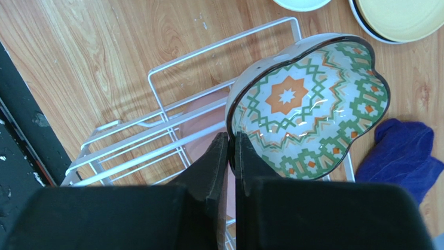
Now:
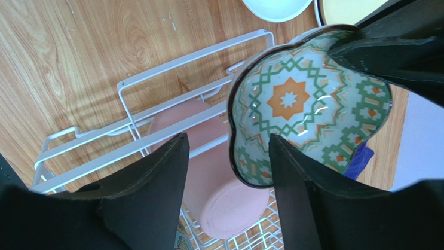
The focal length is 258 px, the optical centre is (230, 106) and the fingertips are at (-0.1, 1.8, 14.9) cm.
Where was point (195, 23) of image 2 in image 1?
[225, 21]
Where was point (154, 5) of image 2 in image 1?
[186, 7]
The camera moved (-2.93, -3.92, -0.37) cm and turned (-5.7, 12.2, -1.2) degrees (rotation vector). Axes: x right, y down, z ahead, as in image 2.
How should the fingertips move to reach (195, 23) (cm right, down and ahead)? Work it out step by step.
Match in image 1: (225, 21)
Lens distortion: small
Corrected for the turn = (225, 21) rotated by (5.7, -12.2, 1.2) degrees = (170, -12)
Parallax in y = -12 - 23 = -35 px
Pixels from centre = -12 - 106 = -118 px
Depth = (focal length * move down - pixels from centre * move ahead) / parallax = (258 * (-3.92) - (-118) * (-0.37)) / (-35) = (-1011.36 - 43.66) / (-35) = -1055.02 / (-35) = 30.1 cm
Right of the camera = (x - centre x) * depth / focal length = (195 - 230) * 30.1 / 258 = -4.1 cm
Down from the camera = (y - centre y) * depth / focal length = (23 - 106) * 30.1 / 258 = -9.7 cm
From the fingertips = (right, down, depth) - fingertips = (-4.1, -9.7, 30.1) - (-0.1, 1.8, 14.9) = (-4.0, -11.5, 15.2) cm
Is that point where the fingertips would close? no
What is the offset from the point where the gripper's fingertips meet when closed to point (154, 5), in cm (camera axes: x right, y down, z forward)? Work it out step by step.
Match in image 1: (186, 7)
Lens distortion: small
Corrected for the turn = (186, 7) rotated by (5.7, -12.2, 1.2) degrees = (125, -33)
Parallax in y = -33 - 5 = -38 px
Pixels from centre = -33 - 106 = -139 px
Depth = (focal length * move down - pixels from centre * move ahead) / parallax = (258 * (-3.92) - (-139) * (-0.37)) / (-38) = (-1011.36 - 51.43) / (-38) = -1062.79 / (-38) = 28.0 cm
Right of the camera = (x - centre x) * depth / focal length = (154 - 230) * 28.0 / 258 = -8.2 cm
Down from the camera = (y - centre y) * depth / focal length = (5 - 106) * 28.0 / 258 = -11.0 cm
From the fingertips = (right, down, depth) - fingertips = (-8.2, -11.0, 28.0) - (-0.1, 1.8, 14.9) = (-8.1, -12.8, 13.1) cm
Is that point where the fingertips would close? no
